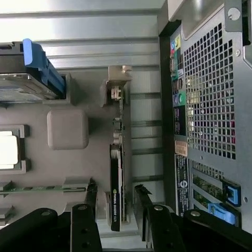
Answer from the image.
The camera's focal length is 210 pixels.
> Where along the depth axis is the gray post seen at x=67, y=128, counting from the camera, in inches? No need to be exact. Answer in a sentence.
Looking through the camera, the gray post seen at x=67, y=128 is about 6 inches away.
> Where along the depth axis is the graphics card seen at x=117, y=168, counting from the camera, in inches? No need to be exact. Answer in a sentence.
Looking through the camera, the graphics card seen at x=117, y=168 is about 8 inches away.
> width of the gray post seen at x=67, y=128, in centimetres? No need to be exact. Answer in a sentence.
The true width of the gray post seen at x=67, y=128 is 3 centimetres.
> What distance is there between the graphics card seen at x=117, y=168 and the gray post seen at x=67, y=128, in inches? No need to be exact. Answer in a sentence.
As the crow flies, the graphics card seen at x=117, y=168 to the gray post seen at x=67, y=128 is 3 inches.
